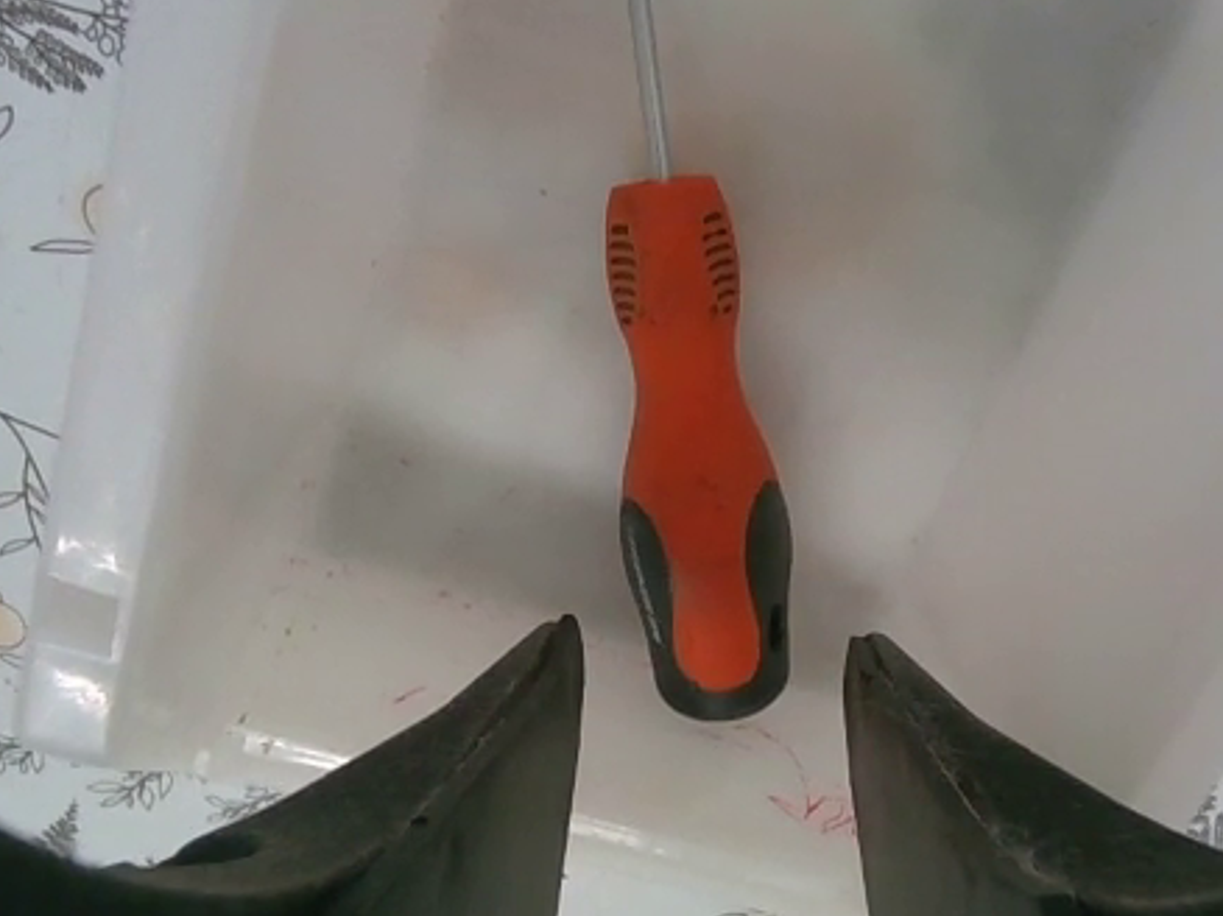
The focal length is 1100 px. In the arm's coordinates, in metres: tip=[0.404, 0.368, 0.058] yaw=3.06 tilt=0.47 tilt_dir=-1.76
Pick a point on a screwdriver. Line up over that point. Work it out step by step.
Screwdriver: at (702, 515)
Where the gripper would land: (707, 609)
Error right in the picture ≈ 0.000 m
Error up in the picture ≈ 0.014 m
Picture right, in the arm's axes = (cos(yaw), sin(yaw)) = (cos(3.06), sin(3.06)) = (-0.997, 0.082)
Picture up, in the arm's axes = (-sin(yaw), cos(yaw)) = (-0.082, -0.997)
Move = error right * picture right + error up * picture up = 0.000 * (-0.997, 0.082) + 0.014 * (-0.082, -0.997) = (-0.001, -0.014) m
Goal = tip + move = (0.404, 0.368) + (-0.001, -0.014) = (0.403, 0.354) m
Distance to move = sqrt((-0.001)^2 + (-0.014)^2) = 0.014 m
Lined up before the move (within 0.02 m)? 0.014 < 0.02, so yes
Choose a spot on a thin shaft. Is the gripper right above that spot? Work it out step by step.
Thin shaft: at (651, 68)
Where the gripper would land: (707, 609)
Error right in the picture ≈ -0.006 m
Error up in the picture ≈ 0.073 m
Picture right, in the arm's axes = (cos(yaw), sin(yaw)) = (cos(3.06), sin(3.06)) = (-0.997, 0.082)
Picture up, in the arm's axes = (-sin(yaw), cos(yaw)) = (-0.082, -0.997)
Move = error right * picture right + error up * picture up = -0.006 * (-0.997, 0.082) + 0.073 * (-0.082, -0.997) = (0.000, -0.073) m
Goal = tip + move = (0.404, 0.368) + (0.000, -0.073) = (0.404, 0.295) m
Distance to move = sqrt(0.000^2 + (-0.073)^2) = 0.073 m
Lined up (within 0.02 m)? 0.073 >= 0.02, so no
